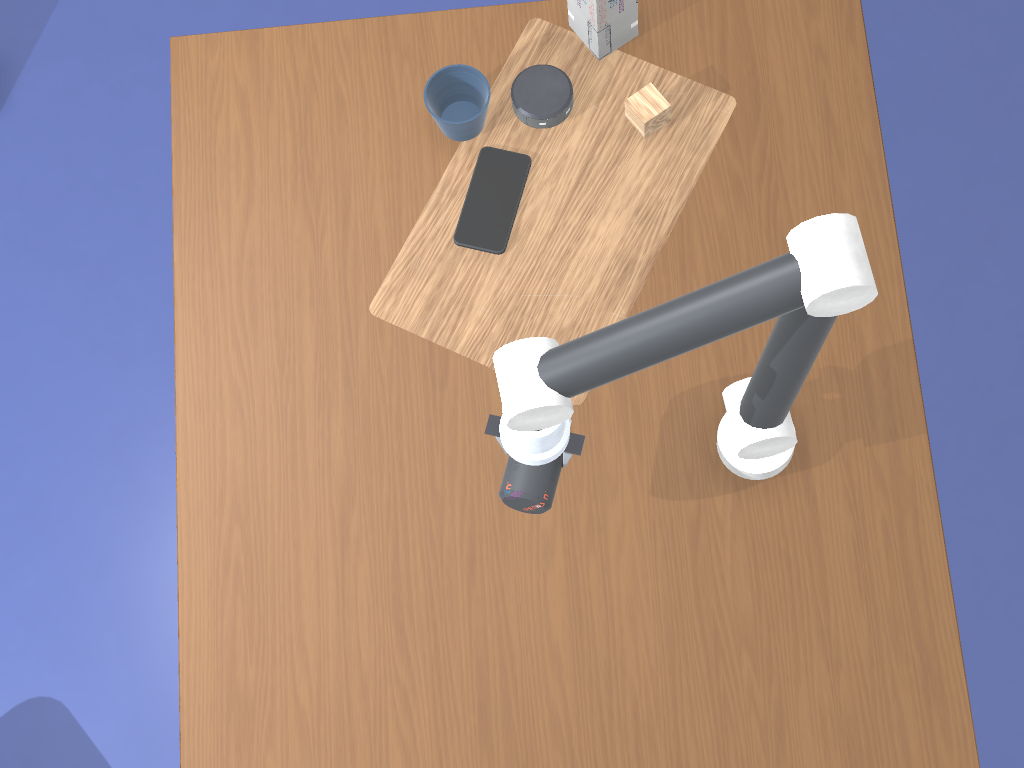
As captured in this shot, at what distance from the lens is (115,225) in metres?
3.496

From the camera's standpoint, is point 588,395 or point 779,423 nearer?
point 779,423

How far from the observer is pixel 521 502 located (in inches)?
93.88

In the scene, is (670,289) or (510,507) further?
(670,289)

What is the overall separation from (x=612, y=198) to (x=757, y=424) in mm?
441

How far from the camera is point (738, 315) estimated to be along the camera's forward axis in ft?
6.714

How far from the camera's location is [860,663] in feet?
7.948

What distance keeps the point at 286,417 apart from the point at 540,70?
59.0 centimetres

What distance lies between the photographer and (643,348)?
2.096m

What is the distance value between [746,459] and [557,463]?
0.257 m

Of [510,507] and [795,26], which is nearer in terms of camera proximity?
[510,507]

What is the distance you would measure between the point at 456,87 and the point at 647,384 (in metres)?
0.496

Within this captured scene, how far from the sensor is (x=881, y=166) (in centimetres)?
265.3

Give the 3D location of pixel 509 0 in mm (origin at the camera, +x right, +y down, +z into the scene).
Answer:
(-5, -700, 3603)

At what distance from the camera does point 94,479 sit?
3333 mm

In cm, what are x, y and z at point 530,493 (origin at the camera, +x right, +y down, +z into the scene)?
(2.2, 13.1, 236.4)

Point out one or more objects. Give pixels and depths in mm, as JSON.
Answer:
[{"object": "phone", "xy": [492, 200], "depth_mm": 2663}, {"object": "cup", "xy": [458, 100], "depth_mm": 2722}]

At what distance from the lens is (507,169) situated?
8.787 ft
